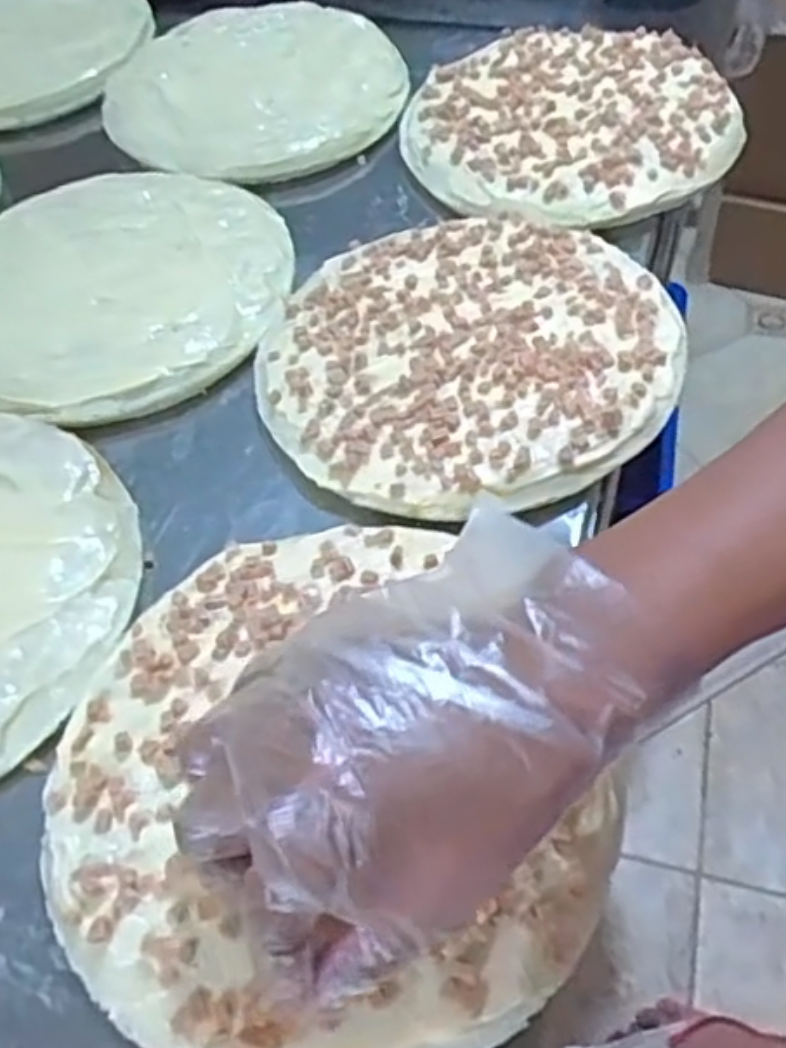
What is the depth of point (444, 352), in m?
0.471
